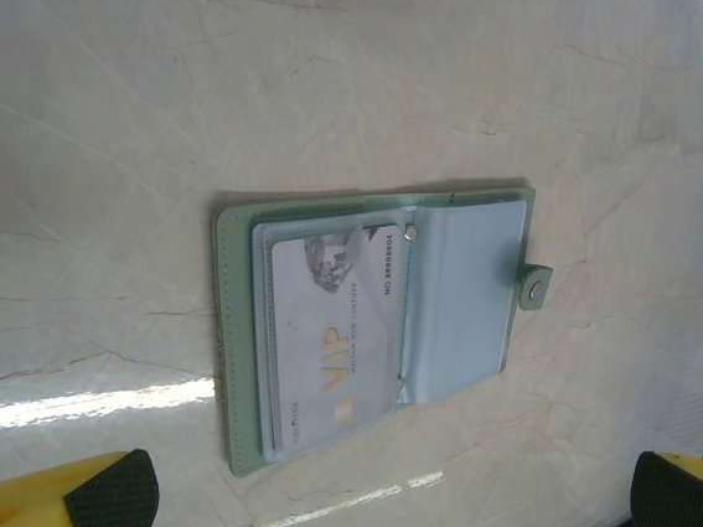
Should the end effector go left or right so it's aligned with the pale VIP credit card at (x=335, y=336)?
left
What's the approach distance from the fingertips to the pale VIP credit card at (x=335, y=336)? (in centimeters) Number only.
9.3
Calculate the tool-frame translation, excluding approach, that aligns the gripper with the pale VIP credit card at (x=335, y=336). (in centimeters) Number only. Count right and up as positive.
[-2.1, -2.4]
